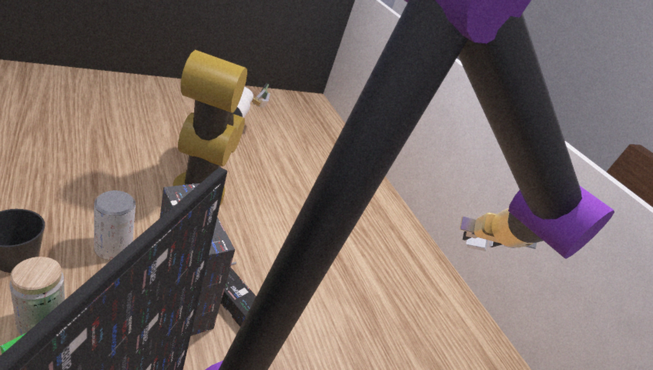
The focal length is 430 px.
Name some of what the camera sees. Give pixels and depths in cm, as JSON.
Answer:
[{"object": "can", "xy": [113, 223], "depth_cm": 75.2}, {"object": "cup", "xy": [18, 233], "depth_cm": 75.9}, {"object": "jar", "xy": [35, 290], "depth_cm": 59.5}]

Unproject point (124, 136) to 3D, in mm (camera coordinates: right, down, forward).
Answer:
(-519, -124, 1110)

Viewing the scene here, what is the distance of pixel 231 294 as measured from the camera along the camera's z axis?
0.788 m

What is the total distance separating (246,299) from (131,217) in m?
0.253

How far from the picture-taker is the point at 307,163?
127.9 centimetres

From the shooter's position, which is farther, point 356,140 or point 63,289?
point 63,289

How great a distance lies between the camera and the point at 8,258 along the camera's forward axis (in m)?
0.700

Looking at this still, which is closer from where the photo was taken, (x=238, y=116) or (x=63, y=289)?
(x=63, y=289)

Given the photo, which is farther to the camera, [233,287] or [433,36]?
[233,287]

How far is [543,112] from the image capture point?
1.126ft

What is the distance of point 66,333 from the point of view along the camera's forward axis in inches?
9.10

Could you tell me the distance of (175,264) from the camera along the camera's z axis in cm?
34.4

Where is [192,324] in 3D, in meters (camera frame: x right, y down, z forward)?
(-0.149, 0.154, 0.480)

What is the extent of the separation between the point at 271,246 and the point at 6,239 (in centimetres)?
48.6

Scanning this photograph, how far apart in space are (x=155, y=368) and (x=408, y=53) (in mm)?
371

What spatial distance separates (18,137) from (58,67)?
376 millimetres

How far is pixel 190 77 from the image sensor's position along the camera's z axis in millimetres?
778

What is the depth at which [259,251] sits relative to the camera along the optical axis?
944 millimetres
